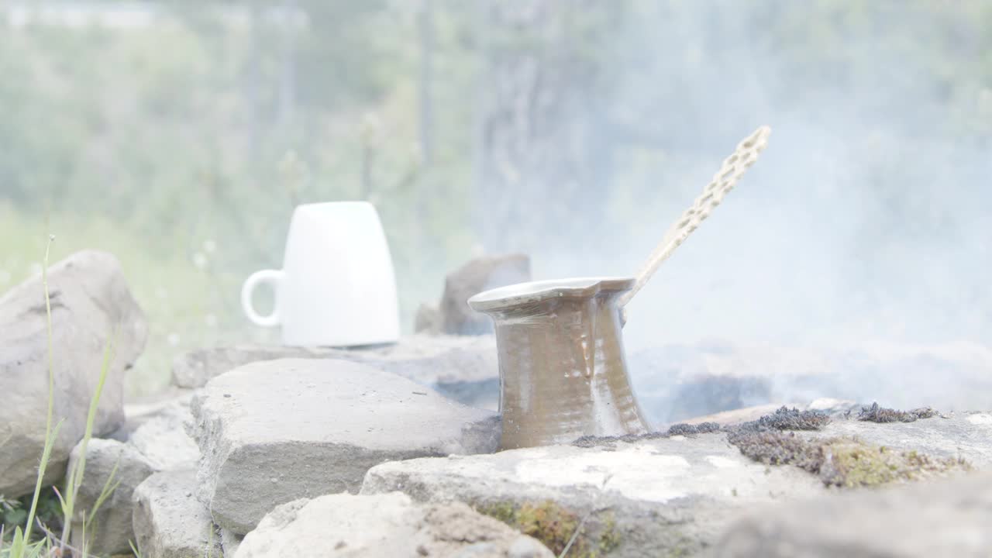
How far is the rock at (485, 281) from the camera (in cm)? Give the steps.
Edge pixels: (445, 279), (531, 279)
Actual size ≈ 5.5 cm
Apparent size = 531 - 445 = 86 px
Focal length ≈ 1890 px
Depth = focal length · actual size / apparent size = 1890 · 5.5 / 86 = 120.9 cm
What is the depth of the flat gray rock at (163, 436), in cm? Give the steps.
Edge pixels: (126, 442), (196, 442)
Actual size ≈ 3.9 cm
Apparent size = 196 - 126 = 70 px
Depth = focal length · actual size / apparent size = 1890 · 3.9 / 70 = 105.3 cm
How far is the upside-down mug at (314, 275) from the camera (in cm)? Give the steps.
Edge pixels: (241, 286), (397, 286)
Actual size ≈ 9.1 cm
Apparent size = 397 - 241 = 156 px
Depth = focal length · actual size / apparent size = 1890 · 9.1 / 156 = 110.2 cm
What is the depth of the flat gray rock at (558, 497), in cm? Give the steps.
Edge pixels: (362, 491), (821, 486)
Actual size ≈ 19.5 cm
Apparent size = √((821 - 362)² + (491 - 486)²) = 459 px
Depth = focal length · actual size / apparent size = 1890 · 19.5 / 459 = 80.3 cm
